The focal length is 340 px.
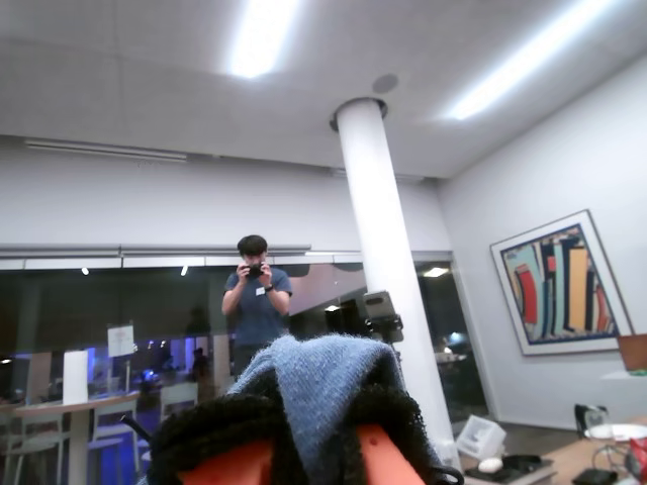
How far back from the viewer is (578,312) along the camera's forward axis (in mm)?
3322

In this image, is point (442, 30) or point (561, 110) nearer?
point (442, 30)

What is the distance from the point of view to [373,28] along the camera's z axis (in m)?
2.419

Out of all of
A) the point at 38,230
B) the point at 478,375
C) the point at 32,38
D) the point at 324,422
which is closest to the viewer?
the point at 324,422

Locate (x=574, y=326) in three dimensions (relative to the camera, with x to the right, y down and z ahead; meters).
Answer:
(2.727, 0.828, 3.341)

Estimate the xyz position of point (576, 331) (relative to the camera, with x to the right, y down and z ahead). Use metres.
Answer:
(2.737, 0.874, 3.326)

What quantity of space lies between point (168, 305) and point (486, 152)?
4200 mm

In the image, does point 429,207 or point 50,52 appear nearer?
point 50,52

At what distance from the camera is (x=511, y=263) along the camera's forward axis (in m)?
4.073

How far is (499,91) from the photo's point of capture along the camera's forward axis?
327.2 centimetres

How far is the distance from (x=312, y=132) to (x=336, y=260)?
1.513 meters

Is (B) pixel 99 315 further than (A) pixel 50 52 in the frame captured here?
Yes

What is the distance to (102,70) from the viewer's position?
245.1 centimetres

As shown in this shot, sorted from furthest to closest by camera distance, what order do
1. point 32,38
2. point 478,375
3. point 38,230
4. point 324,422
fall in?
point 478,375 > point 38,230 > point 32,38 > point 324,422

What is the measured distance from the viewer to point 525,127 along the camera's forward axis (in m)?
3.949

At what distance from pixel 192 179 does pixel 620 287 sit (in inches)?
165.42

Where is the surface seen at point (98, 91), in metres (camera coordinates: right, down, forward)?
(-1.488, -1.143, 2.625)

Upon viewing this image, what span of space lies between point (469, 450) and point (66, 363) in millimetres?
2663

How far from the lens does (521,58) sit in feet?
9.480

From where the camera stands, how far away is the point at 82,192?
3.244 m

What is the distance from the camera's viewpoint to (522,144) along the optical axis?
4086mm

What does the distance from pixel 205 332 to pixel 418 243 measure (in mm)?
3090

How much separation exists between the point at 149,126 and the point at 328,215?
7.190 ft
